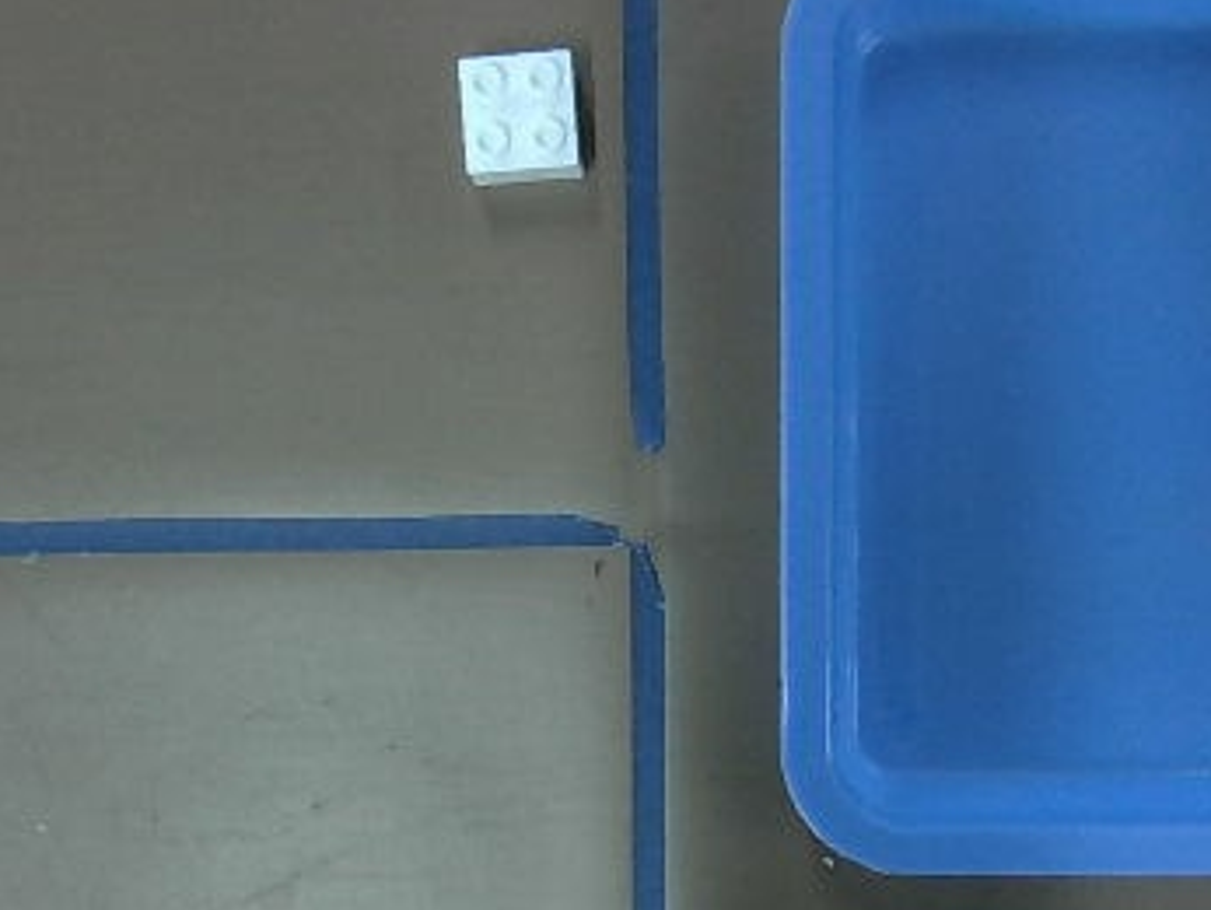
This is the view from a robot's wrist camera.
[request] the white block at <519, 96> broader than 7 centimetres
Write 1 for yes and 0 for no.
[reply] 0
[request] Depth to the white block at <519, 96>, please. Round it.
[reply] 46 centimetres
